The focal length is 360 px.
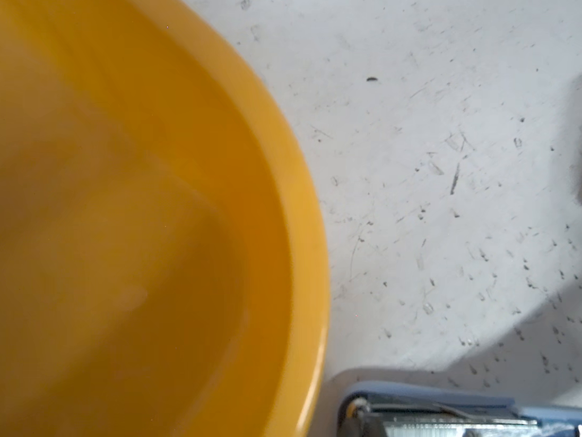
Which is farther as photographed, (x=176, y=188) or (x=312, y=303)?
(x=176, y=188)

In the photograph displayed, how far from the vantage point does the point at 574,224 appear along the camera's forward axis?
0.400ft

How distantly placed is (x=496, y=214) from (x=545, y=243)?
0.022 metres

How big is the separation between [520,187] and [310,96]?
85 millimetres

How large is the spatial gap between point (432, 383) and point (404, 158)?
74 mm

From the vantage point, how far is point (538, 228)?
0.121m

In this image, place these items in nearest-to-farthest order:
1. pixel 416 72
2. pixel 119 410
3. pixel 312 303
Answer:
pixel 312 303 < pixel 119 410 < pixel 416 72

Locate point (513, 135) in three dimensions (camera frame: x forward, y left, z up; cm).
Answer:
(12.8, -8.7, 3.1)

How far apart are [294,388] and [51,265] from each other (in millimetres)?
96

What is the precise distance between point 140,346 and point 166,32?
8.6 cm

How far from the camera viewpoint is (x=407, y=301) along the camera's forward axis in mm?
117

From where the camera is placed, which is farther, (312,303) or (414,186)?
(414,186)

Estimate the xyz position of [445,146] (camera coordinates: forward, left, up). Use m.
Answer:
(0.127, -0.058, 0.025)

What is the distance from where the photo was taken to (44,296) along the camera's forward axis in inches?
4.58

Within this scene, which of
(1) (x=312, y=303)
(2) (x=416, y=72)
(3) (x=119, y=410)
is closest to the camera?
(1) (x=312, y=303)

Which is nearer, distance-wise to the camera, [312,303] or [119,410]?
[312,303]

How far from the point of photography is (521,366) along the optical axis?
4.44 inches

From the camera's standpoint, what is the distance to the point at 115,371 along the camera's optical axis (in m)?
0.113

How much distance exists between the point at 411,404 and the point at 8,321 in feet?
0.381

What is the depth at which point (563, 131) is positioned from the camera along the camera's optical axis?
12.9 centimetres

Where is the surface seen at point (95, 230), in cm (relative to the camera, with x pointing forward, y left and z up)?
(12.0, 5.6, -0.4)

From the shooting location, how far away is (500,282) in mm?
118

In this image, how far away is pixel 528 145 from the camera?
127mm
